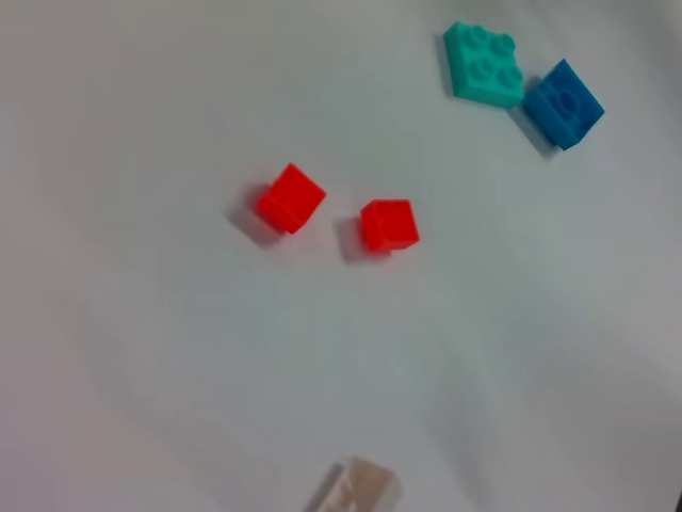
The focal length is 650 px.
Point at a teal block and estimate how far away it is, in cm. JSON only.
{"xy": [486, 75], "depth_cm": 27.0}
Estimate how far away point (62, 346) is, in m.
0.170
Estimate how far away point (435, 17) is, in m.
0.287
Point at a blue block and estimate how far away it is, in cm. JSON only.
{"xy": [559, 104], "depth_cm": 29.3}
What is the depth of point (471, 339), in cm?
23.7
